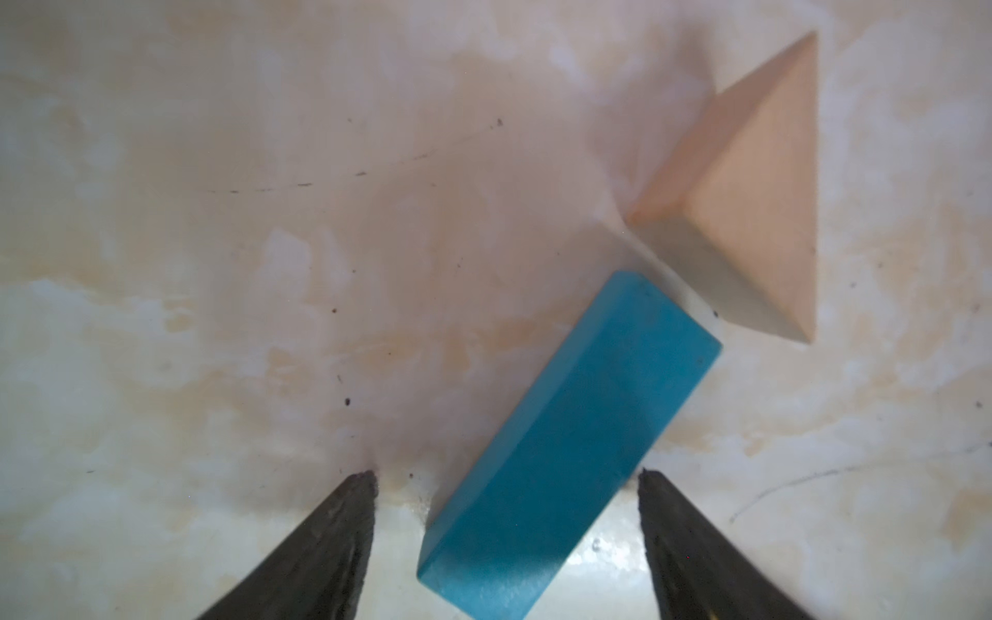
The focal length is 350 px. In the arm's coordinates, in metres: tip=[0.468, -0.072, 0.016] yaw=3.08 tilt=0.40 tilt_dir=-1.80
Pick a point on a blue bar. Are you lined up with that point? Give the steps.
Blue bar: at (580, 419)
Spot straight below the gripper: (499, 493)
Error right in the picture ≈ 0.019 m
Error up in the picture ≈ 0.024 m
Picture right, in the arm's axes = (cos(yaw), sin(yaw)) = (cos(3.08), sin(3.08)) = (-0.998, 0.062)
Picture up, in the arm's axes = (-sin(yaw), cos(yaw)) = (-0.062, -0.998)
Move = error right · picture right + error up · picture up = 0.019 · (-0.998, 0.062) + 0.024 · (-0.062, -0.998) = (-0.020, -0.023) m
Goal = tip + move = (0.468, -0.072) + (-0.020, -0.023) = (0.448, -0.095) m
Distance to move = √((-0.020)² + (-0.023)²) = 0.030 m
Lined up (within 0.02 m)? 0.030 ≥ 0.02, so no
